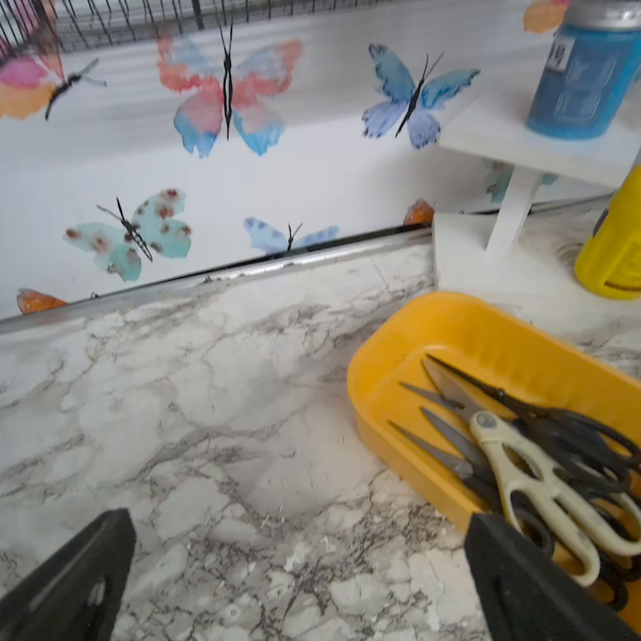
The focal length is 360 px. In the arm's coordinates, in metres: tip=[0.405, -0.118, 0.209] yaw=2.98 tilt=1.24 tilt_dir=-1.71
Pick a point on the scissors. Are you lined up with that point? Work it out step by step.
Scissors: pixel (575, 522)
Spot straight below the gripper: (316, 630)
Error right in the picture ≈ 0.175 m
Error up in the picture ≈ 0.049 m
Picture right, in the arm's axes = (cos(yaw), sin(yaw)) = (cos(2.98), sin(2.98)) = (-0.987, 0.161)
Picture up, in the arm's axes = (-sin(yaw), cos(yaw)) = (-0.161, -0.987)
Move = error right × picture right + error up × picture up = 0.175 × (-0.987, 0.161) + 0.049 × (-0.161, -0.987) = (-0.181, -0.020) m
Target = tip + move = (0.405, -0.118) + (-0.181, -0.020) = (0.224, -0.138) m
Length of the move = √((-0.181)² + (-0.020)²) = 0.182 m
Lined up (within 0.02 m)? 0.182 ≥ 0.02, so no
